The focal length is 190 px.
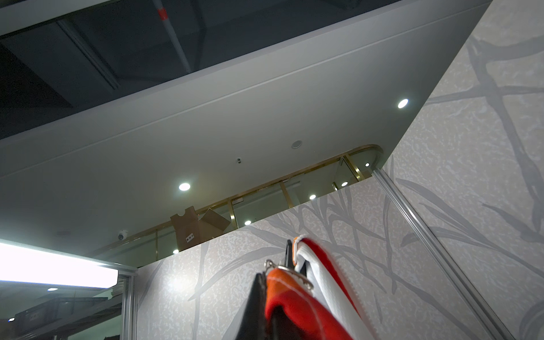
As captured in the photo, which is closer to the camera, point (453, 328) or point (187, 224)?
point (453, 328)

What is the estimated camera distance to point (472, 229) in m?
0.53

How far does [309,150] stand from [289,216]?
1.83 m

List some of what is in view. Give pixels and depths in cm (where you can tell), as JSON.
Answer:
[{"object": "small metal fitting", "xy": [283, 268]}, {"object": "jacket", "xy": [301, 310], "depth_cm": 7.6}]

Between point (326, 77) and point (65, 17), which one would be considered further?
point (326, 77)

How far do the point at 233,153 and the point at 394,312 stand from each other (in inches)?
68.90

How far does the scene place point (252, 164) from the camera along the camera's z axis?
2.29 metres

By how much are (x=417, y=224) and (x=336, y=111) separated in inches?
65.19

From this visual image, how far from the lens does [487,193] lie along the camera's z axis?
1.554 ft

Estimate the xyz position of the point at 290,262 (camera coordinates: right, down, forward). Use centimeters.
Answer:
(1.7, 8.1, 18.0)

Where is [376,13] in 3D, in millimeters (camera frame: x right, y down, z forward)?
(785, -1101, 1497)

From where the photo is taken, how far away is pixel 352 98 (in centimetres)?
206.1

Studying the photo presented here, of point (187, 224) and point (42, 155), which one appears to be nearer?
point (42, 155)

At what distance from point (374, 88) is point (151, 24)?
7.322 feet

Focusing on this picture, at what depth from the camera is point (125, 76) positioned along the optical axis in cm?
163.8

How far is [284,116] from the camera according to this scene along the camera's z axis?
6.273 feet

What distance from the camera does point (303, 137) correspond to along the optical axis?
2.26m

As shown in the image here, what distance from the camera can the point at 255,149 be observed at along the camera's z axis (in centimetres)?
211.7
